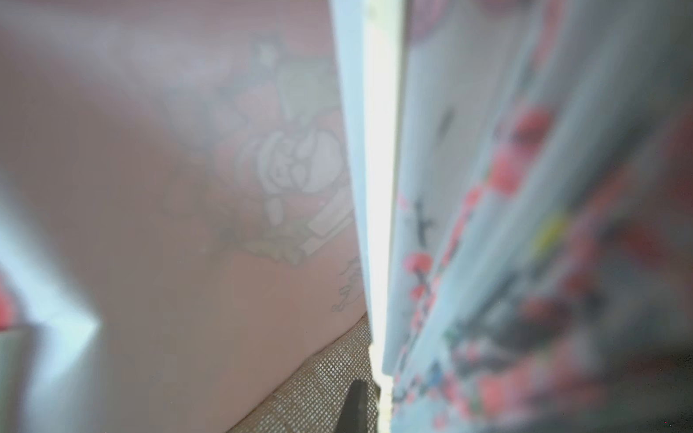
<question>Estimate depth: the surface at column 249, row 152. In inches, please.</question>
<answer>Close to 3.1 inches.</answer>
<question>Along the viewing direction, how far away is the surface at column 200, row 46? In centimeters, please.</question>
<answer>Approximately 6.6 centimeters.</answer>
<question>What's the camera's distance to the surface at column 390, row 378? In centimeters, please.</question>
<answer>Somewhere near 10.6 centimeters.</answer>
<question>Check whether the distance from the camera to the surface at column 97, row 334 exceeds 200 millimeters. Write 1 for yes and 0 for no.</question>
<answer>0</answer>
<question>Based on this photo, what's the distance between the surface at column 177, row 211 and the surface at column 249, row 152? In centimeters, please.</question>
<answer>Estimated: 2.4 centimeters.</answer>
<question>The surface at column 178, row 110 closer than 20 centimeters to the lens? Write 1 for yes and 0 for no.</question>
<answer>1</answer>
